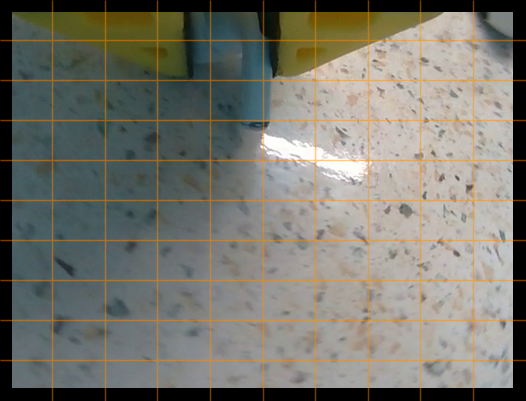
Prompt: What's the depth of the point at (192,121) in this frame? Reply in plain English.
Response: Depth: 9.2 cm.

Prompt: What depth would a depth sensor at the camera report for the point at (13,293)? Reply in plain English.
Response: Roughly 7.0 cm from the viewpoint.

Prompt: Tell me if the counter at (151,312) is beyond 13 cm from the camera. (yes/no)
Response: no

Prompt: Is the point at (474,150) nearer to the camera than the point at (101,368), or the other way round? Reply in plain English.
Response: The point at (101,368).

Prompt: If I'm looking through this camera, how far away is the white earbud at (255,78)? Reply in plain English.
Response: It's 8.5 cm away.

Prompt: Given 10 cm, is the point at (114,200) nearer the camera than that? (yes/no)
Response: yes

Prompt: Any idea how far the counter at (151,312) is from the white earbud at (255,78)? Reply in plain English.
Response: Straight line: 4.9 cm.

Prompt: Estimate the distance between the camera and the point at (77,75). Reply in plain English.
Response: Depth: 8.5 cm.

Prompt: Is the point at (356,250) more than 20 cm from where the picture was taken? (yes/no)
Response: no

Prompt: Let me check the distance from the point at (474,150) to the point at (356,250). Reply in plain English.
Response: About 5.1 cm apart.

